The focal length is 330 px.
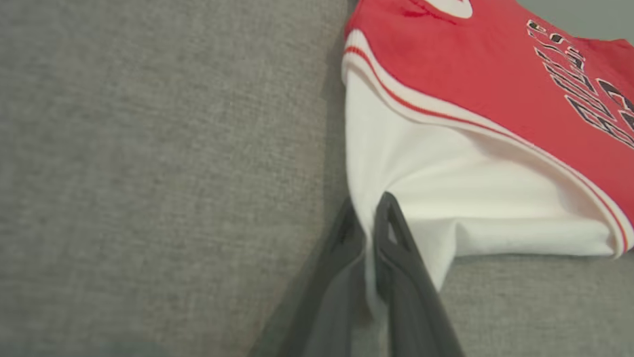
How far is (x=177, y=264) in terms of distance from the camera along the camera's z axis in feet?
0.245

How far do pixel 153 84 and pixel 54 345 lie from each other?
0.196 ft

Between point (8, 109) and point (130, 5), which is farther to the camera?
point (130, 5)

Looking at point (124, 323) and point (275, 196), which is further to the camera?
point (275, 196)

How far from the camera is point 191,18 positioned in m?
0.101

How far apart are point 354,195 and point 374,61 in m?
0.059

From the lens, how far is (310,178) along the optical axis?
9.6 cm

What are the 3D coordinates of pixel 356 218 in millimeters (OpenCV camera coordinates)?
(11, 11, 92)

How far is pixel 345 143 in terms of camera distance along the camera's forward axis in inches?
4.28

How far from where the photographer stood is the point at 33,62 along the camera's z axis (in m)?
0.079

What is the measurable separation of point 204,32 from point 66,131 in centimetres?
4.6

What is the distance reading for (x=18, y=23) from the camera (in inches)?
3.18

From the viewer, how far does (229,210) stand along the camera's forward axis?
0.274ft

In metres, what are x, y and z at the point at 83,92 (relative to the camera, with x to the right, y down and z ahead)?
(-0.053, -0.019, 0.081)

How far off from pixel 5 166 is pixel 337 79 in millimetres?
89

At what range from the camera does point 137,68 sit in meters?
0.088

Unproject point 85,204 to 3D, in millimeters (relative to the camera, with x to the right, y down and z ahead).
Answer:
(-47, 5, 72)

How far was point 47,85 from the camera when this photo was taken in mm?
78

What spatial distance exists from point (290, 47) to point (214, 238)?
0.068 m

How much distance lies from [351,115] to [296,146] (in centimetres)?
2.3
